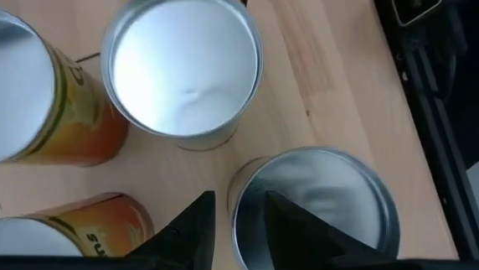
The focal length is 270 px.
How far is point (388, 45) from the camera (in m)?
0.257
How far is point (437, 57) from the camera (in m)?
0.236
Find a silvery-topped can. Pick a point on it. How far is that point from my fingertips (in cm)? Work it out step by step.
Where the fingertips would meet: pixel (238, 201), depth ≈ 11.0 cm
Silvery-topped can: pixel (182, 53), depth ≈ 11.7 cm
Forward = object depth - fingertip depth = 11.7 - 11.0 = 0.7 cm
Right of the fingertips ≈ -2.4 cm
Down from the fingertips ≈ -6.3 cm
Total distance = √(forward² + right² + down²) = √(0.7² + (-2.4)² + (-6.3)²) = 6.8 cm
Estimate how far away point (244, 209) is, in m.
0.116
